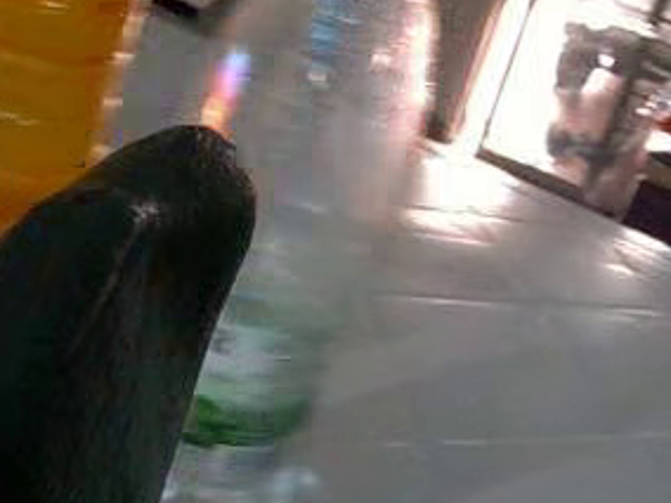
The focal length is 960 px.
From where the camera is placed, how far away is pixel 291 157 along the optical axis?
9.53 inches

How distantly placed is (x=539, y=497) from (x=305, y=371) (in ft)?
0.54

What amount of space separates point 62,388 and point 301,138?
0.587 ft

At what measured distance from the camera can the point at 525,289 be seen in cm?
56.5

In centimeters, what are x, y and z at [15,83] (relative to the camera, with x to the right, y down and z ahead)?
(-8.4, -4.5, 26.3)

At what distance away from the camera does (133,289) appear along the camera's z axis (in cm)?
7.5

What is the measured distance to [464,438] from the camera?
0.41 meters

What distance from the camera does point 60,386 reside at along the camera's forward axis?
0.215 ft

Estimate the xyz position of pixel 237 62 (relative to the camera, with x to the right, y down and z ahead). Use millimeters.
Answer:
(-25, -48, 245)

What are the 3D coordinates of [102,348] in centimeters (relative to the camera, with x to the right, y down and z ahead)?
(-1.6, 0.6, 7.0)

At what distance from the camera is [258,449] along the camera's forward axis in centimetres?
27.1

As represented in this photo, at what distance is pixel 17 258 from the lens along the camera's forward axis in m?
0.07

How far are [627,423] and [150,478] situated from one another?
0.41 meters

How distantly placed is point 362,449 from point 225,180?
0.30m

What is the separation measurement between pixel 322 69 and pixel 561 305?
0.36 metres

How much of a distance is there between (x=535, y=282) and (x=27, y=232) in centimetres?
52.2

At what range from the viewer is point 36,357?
6.5 centimetres

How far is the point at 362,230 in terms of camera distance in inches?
9.52
